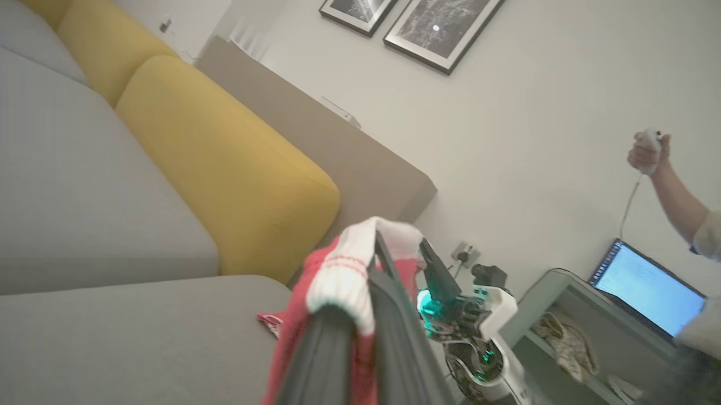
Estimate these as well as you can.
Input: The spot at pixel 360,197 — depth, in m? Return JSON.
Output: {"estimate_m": 1.007}
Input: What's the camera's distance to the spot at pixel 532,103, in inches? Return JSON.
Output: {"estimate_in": 41.6}
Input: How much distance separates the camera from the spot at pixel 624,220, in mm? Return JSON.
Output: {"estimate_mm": 914}
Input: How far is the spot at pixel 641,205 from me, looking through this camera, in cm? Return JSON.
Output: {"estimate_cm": 90.0}
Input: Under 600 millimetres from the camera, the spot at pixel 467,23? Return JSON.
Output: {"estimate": false}
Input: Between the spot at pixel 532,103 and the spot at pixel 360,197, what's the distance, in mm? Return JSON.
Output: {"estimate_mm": 766}
